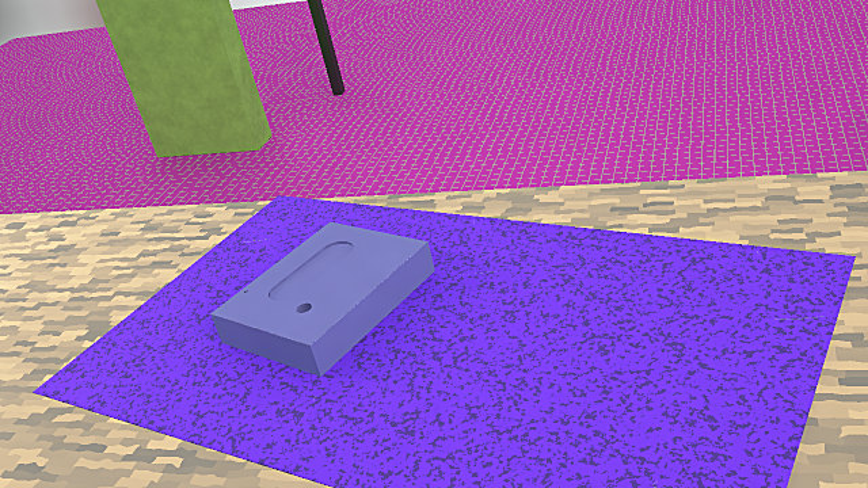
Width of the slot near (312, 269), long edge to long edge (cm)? About 3.7 cm
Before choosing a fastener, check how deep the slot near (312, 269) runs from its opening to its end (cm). About 0.3 cm
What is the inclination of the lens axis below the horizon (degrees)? About 30°
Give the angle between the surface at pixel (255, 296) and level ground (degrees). About 0°
